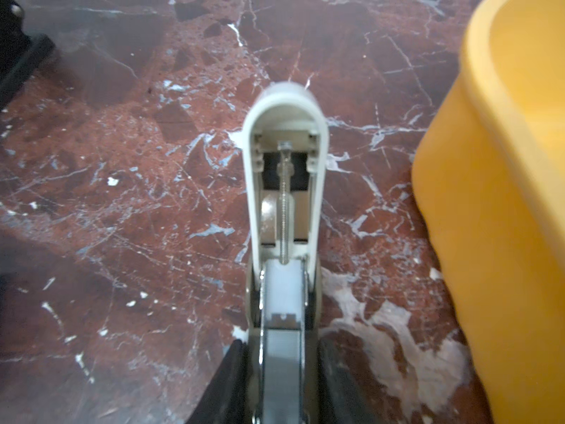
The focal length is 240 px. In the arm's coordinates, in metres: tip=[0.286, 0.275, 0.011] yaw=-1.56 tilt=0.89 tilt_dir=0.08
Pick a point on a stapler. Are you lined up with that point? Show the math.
Stapler: pixel (281, 381)
Spot straight below the gripper: (276, 350)
Gap right in the image ≈ 0.003 m
Gap up in the image ≈ -0.007 m
Image right, in the arm's axes = (cos(yaw), sin(yaw)) = (cos(-1.56), sin(-1.56)) = (0.011, -1.000)
Image up, in the arm's axes = (-sin(yaw), cos(yaw)) = (1.000, 0.011)
Move = gap right × image right + gap up × image up = 0.003 × (0.011, -1.000) + (-0.007) × (1.000, 0.011) = (-0.007, -0.003) m
Target = tip + move = (0.286, 0.275) + (-0.007, -0.003) = (0.279, 0.272) m
Length of the move = √((-0.007)² + (-0.003)²) = 0.008 m
Lined up (within 0.02 m)? 0.008 < 0.02, so yes
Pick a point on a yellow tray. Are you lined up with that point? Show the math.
Yellow tray: pixel (526, 135)
Spot straight below the gripper: (276, 350)
Gap right in the image ≈ 0.062 m
Gap up in the image ≈ 0.045 m
Image right, in the arm's axes = (cos(yaw), sin(yaw)) = (cos(-1.56), sin(-1.56)) = (0.011, -1.000)
Image up, in the arm's axes = (-sin(yaw), cos(yaw)) = (1.000, 0.011)
Move = gap right × image right + gap up × image up = 0.062 × (0.011, -1.000) + 0.045 × (1.000, 0.011) = (0.046, -0.062) m
Target = tip + move = (0.286, 0.275) + (0.046, -0.062) = (0.332, 0.213) m
Length of the move = √(0.046² + (-0.062)²) = 0.077 m
Lined up (within 0.02 m)? 0.077 ≥ 0.02, so no
